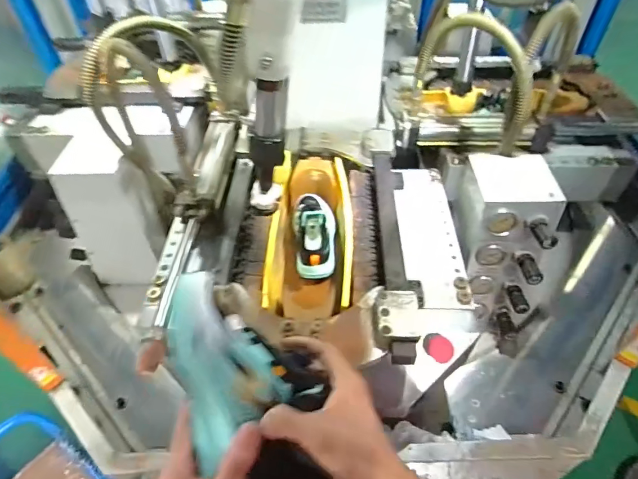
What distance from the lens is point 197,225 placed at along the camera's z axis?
74.0 cm

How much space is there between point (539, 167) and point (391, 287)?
38.0 centimetres

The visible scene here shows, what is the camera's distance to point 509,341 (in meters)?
0.906

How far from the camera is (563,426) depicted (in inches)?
30.78

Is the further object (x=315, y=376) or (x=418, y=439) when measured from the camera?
(x=418, y=439)

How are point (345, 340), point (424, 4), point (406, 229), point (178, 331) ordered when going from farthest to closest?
point (424, 4), point (406, 229), point (345, 340), point (178, 331)

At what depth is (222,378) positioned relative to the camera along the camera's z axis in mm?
366

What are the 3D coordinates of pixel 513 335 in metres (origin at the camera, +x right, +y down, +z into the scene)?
(0.401, 0.196, 0.866)

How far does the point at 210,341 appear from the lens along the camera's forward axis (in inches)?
14.70

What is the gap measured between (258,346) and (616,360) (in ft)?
2.463

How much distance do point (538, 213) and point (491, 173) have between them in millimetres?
109

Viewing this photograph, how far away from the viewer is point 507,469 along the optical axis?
0.656 metres

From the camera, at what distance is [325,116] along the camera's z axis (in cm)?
99.3

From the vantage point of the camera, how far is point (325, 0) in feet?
2.756

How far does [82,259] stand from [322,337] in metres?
0.680

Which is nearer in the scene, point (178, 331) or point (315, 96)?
point (178, 331)

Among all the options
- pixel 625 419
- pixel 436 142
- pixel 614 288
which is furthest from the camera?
pixel 625 419

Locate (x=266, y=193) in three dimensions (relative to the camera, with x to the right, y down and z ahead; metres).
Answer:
(-0.088, -0.078, 0.698)

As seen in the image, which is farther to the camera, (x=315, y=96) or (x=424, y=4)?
(x=424, y=4)

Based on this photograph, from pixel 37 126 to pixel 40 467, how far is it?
79.7 cm

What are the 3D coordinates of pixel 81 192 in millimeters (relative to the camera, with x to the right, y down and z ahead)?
(-494, -98, 866)

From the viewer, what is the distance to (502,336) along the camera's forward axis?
89.9 centimetres

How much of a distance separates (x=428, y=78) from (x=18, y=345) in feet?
3.800
